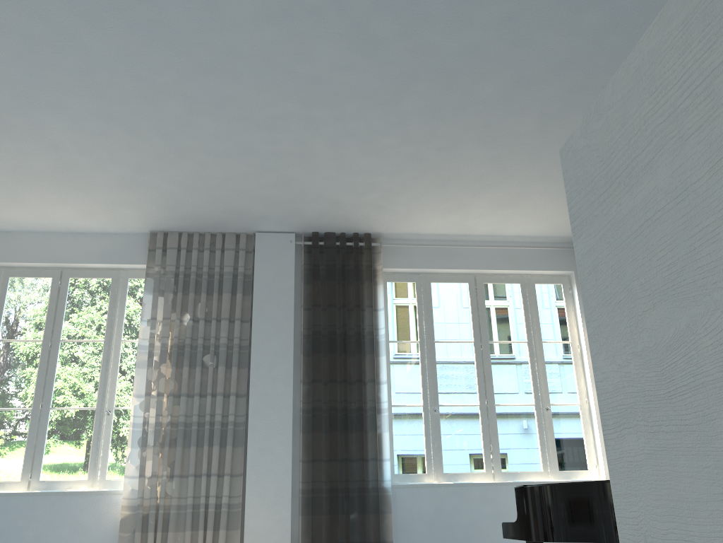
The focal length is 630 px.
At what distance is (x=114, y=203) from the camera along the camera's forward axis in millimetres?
5383

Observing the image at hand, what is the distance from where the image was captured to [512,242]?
6.34 meters

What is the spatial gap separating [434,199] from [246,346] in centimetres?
212

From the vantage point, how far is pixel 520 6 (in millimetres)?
3376

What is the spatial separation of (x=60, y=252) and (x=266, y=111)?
284 cm

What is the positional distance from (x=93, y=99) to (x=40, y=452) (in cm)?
306

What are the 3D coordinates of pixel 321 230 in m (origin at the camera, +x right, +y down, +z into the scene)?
(-0.38, -0.46, 5.99)

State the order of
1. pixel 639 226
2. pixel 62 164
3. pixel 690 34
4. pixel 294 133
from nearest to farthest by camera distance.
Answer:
pixel 690 34, pixel 639 226, pixel 294 133, pixel 62 164

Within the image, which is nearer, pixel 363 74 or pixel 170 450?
pixel 363 74

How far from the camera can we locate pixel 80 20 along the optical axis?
3397 millimetres

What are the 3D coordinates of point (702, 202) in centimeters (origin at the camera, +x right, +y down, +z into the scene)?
(21, -5, 38)

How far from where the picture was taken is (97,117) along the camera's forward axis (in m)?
4.22

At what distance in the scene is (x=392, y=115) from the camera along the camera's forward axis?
4281 millimetres

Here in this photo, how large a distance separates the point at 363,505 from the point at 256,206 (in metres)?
2.69

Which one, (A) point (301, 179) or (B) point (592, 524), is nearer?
(B) point (592, 524)

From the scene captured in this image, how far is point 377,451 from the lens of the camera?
5.36m

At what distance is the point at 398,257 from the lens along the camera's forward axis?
6.15 meters

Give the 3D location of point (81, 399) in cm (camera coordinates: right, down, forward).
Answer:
(-245, 105, 548)

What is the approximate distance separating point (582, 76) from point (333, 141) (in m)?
1.73

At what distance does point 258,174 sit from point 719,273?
15.8ft

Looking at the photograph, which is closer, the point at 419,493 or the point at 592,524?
the point at 592,524

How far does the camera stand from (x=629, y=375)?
18.2 inches

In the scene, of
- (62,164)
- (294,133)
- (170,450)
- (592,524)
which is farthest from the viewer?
(170,450)
